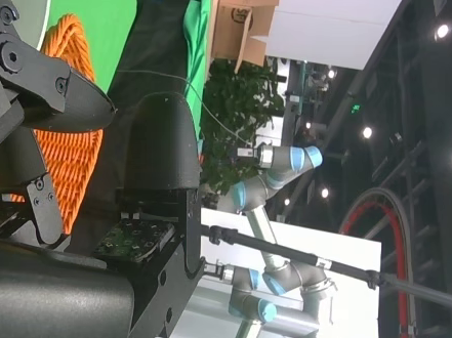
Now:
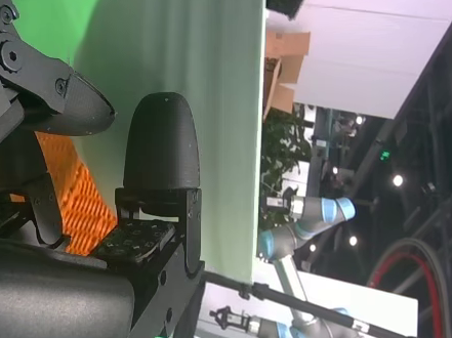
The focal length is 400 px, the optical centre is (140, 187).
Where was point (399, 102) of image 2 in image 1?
[368, 53]
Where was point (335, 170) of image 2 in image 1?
[308, 125]
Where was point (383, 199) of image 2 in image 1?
[353, 151]
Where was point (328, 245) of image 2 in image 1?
[301, 198]
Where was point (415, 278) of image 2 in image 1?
[382, 224]
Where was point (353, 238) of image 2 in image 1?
[324, 190]
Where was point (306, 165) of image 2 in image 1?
[280, 120]
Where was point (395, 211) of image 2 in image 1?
[364, 162]
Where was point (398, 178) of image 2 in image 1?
[367, 130]
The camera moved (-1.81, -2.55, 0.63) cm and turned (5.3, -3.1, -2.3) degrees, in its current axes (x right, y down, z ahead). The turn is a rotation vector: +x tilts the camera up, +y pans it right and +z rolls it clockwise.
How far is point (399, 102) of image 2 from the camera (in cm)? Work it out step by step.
Match in image 1: (368, 53)
Lens distortion: small
Corrected for the turn = (368, 53) rotated by (-5.3, 3.1, 2.3) degrees = (396, 99)
Disparity in x = 396 - 399 = -3 px, too small to triangulate
Depth ≈ 252.5 cm
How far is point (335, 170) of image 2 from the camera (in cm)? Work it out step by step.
Match in image 1: (308, 125)
Lens distortion: small
Corrected for the turn = (308, 125) rotated by (-5.3, 3.1, 2.3) degrees = (334, 169)
Disparity in x = 334 - 335 = -1 px, too small to triangulate
Depth ≈ 480.9 cm
